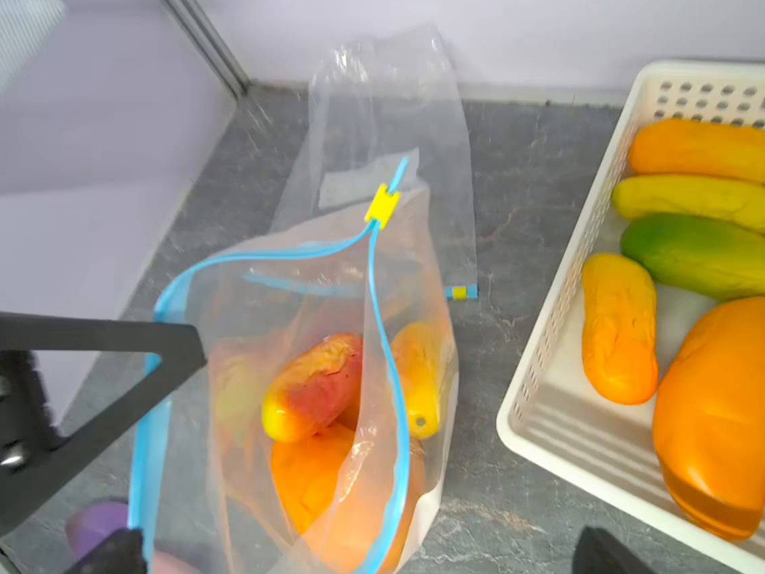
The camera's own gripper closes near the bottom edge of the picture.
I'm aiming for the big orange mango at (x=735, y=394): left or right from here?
right

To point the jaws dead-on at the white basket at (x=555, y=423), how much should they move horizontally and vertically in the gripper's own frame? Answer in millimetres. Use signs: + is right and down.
(169, 169)

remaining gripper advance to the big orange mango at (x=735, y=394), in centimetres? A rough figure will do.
18

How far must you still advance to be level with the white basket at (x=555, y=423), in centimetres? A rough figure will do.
24

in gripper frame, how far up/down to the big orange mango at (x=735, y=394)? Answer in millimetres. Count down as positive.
94

